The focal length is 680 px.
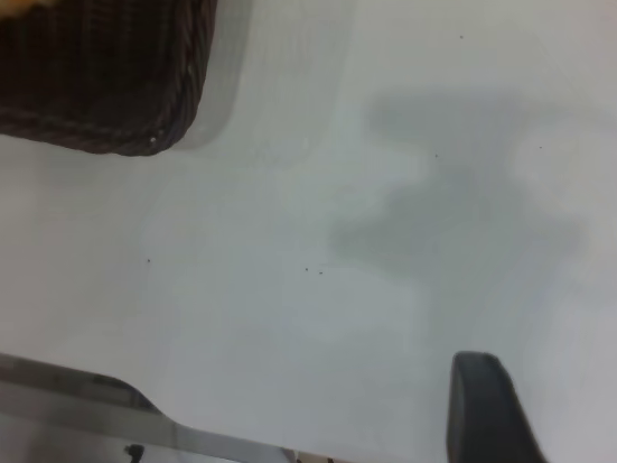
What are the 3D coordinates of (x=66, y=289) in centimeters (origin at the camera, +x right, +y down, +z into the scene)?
(-16.6, 4.0, 47.1)

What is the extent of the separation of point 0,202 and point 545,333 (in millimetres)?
379

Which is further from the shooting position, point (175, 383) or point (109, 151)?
point (175, 383)

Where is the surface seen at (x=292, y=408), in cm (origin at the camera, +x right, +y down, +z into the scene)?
(-1.1, 12.4, 47.6)

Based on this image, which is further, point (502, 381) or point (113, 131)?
point (113, 131)

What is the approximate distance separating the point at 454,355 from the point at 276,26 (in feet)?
0.82

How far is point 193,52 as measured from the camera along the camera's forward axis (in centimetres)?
35.4

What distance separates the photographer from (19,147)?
45.9 centimetres

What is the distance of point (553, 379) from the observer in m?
0.47

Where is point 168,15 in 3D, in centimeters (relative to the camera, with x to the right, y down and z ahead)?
(-8.8, -13.6, 43.3)

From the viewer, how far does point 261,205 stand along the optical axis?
459mm

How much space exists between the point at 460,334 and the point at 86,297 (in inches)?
10.13

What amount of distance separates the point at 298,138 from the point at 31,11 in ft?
0.61

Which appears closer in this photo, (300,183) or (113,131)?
(113,131)

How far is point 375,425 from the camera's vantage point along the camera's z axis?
1.558 ft

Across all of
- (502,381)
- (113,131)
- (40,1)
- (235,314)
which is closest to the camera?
(502,381)

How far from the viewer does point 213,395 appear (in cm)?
47.6

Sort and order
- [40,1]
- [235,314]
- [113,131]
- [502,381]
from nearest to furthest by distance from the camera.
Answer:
[502,381] → [113,131] → [40,1] → [235,314]

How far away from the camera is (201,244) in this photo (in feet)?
1.52

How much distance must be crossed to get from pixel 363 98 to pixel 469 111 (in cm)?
7.0

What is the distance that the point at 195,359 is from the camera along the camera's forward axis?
1.554 ft

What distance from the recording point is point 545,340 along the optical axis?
46.3cm

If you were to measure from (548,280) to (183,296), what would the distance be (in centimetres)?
24.7
